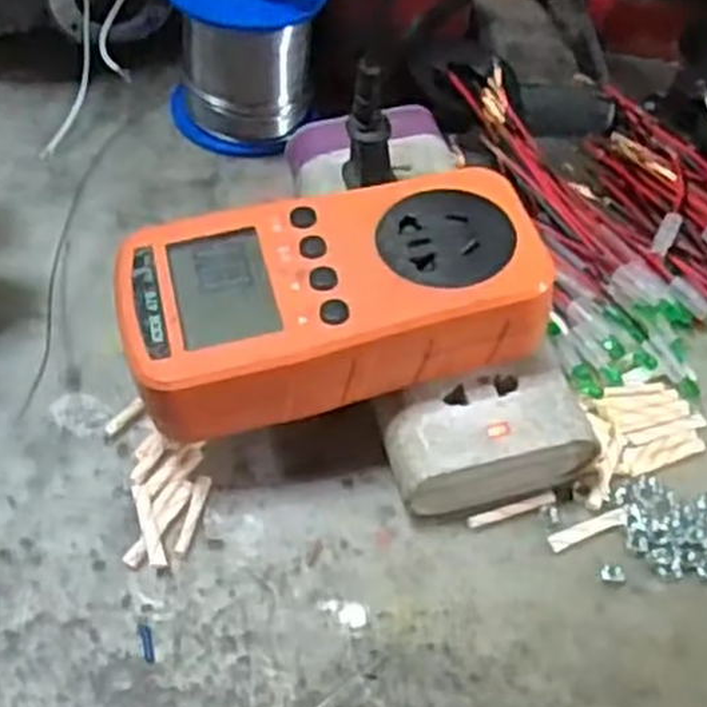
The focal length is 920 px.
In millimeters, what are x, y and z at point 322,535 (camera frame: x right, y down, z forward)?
(-10, 57, 287)

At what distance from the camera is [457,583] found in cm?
28.0

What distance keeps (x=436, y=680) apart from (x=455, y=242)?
0.13 m

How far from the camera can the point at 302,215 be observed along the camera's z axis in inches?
11.52

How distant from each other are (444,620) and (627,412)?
0.343ft

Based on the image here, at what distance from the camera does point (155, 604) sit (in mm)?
267

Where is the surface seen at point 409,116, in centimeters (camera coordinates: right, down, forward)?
(2.3, -9.7, 38.3)

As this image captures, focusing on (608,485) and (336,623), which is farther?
(608,485)

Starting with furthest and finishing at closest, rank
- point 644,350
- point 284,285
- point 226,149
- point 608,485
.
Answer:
point 226,149
point 644,350
point 608,485
point 284,285

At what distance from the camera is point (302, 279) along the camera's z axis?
27.5 cm

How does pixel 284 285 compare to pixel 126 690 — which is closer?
pixel 126 690

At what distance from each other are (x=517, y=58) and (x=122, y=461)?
0.28m

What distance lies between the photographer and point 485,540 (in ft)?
0.95

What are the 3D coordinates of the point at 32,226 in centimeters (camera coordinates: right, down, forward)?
(-12.7, -5.0, 36.4)

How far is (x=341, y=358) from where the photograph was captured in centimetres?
26.7

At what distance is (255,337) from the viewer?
263 millimetres

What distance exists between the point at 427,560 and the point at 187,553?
0.07 meters

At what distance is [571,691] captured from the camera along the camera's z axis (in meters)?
0.26

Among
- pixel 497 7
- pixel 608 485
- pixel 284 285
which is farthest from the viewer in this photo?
pixel 497 7

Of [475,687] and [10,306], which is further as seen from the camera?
[10,306]

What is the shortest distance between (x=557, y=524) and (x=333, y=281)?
106mm

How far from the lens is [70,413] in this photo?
30.8 cm

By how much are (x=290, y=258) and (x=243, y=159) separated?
134 millimetres
